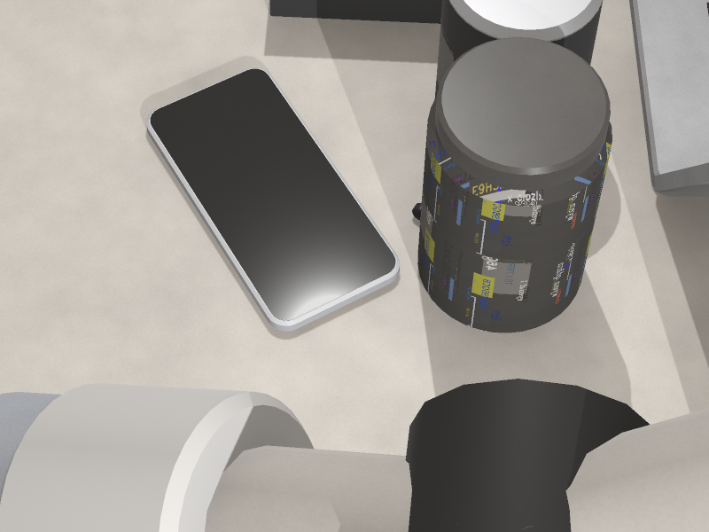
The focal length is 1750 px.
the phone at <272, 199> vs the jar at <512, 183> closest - The jar
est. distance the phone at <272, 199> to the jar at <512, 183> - 7 inches
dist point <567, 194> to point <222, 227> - 8 inches
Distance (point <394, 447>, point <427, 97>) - 8 inches
